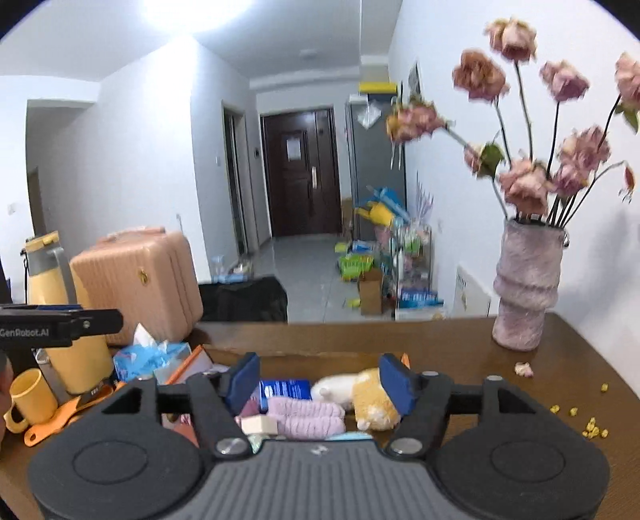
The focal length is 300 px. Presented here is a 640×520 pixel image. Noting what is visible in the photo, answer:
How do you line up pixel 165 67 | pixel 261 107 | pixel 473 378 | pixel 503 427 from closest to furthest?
pixel 503 427 → pixel 473 378 → pixel 165 67 → pixel 261 107

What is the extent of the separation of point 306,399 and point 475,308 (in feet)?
3.452

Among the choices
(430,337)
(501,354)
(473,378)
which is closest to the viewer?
(473,378)

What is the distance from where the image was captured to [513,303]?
0.449 m

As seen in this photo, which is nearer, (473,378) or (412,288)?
(473,378)

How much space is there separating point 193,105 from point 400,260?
237.3 centimetres

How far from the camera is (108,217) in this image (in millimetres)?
2647

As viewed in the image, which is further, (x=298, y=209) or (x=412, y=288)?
(x=298, y=209)

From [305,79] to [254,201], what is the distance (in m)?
2.029

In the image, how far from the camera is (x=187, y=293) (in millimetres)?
598

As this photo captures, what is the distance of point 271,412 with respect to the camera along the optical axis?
0.345 m

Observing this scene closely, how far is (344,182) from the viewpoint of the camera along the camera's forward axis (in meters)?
4.407

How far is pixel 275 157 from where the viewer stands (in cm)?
436.0

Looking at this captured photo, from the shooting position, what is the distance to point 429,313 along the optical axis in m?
1.623

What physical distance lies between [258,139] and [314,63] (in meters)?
1.496

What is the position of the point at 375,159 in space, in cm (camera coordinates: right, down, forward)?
(53.4, -126.6, 269.7)

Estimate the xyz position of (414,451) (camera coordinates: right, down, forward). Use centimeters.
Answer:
(2.0, 3.4, 5.4)

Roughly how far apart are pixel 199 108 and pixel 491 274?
2.893 m

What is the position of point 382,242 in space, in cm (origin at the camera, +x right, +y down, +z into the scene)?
(54.4, -41.2, 259.4)

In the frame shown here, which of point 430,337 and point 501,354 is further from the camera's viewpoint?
point 430,337

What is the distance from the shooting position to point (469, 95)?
11.53 inches

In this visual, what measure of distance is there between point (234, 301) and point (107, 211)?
2.609 m

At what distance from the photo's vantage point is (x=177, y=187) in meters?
2.493
